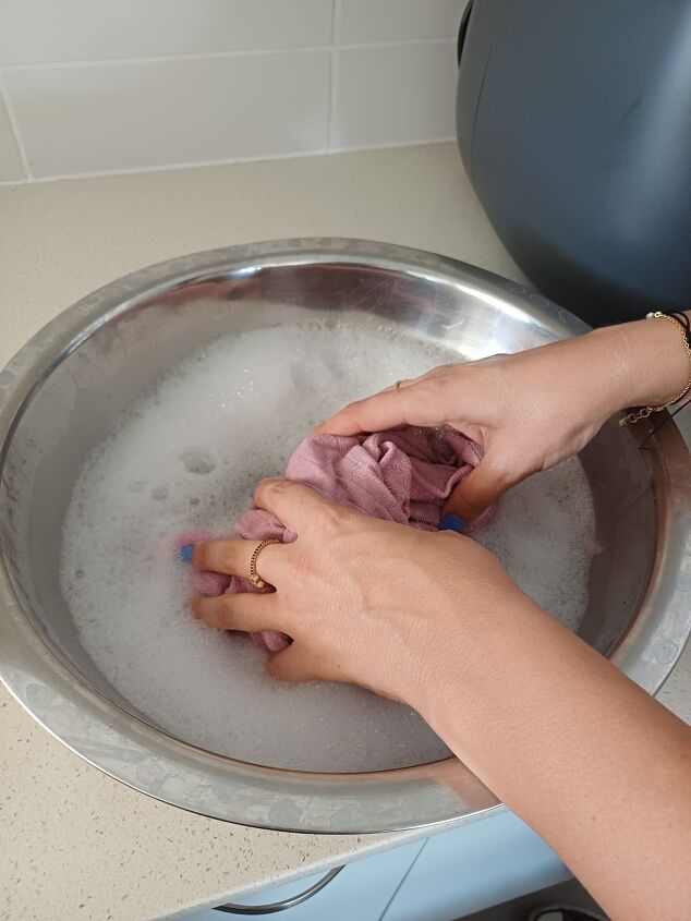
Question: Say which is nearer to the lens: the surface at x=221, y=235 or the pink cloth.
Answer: the pink cloth

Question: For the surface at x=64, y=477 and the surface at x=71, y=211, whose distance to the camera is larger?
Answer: the surface at x=71, y=211

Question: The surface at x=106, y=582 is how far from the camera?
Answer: 0.656 m

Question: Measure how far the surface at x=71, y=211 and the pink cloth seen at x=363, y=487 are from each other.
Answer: 0.319 m

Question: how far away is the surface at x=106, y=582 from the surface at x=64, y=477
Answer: 0.066 m

